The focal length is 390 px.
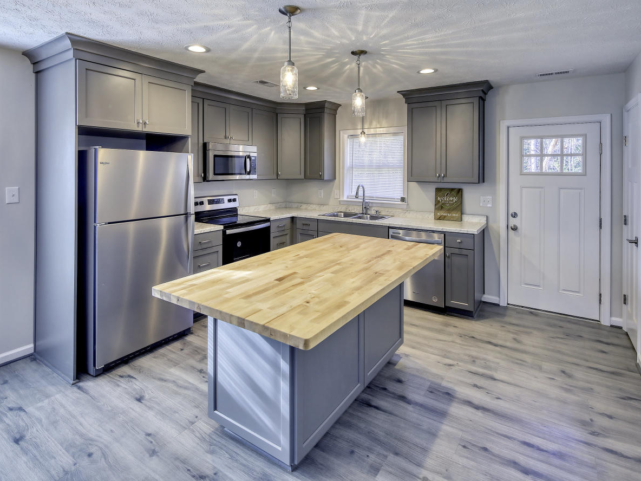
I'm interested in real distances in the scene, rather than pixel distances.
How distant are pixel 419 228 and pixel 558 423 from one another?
2120 mm

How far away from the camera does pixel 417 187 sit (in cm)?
459

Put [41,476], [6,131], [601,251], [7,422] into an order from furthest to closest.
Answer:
[601,251] > [6,131] > [7,422] > [41,476]

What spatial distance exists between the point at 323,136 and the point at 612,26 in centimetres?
308

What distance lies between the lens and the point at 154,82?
3.05 meters

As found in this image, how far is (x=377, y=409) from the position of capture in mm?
2387

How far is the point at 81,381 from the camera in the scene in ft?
8.92

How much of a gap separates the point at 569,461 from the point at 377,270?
133 cm

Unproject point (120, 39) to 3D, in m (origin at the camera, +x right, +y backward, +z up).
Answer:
(-1.33, -2.61, 1.34)

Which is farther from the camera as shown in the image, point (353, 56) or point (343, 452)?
point (353, 56)

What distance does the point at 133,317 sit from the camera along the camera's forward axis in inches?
117

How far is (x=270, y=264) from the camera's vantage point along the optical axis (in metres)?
2.25

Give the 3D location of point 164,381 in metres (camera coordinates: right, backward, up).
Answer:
(-1.08, -2.72, -0.98)

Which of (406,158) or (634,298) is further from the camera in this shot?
(406,158)

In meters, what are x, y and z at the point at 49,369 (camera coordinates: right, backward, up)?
(-2.01, -2.90, -0.95)

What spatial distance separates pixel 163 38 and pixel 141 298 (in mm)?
1869

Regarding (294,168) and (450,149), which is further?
(294,168)

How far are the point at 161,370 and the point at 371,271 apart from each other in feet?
5.97

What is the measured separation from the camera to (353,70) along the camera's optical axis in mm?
3385

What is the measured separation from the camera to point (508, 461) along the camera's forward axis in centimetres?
194

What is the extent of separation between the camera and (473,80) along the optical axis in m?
3.72

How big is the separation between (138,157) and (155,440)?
1.89m

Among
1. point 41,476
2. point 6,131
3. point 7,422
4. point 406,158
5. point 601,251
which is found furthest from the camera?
point 406,158
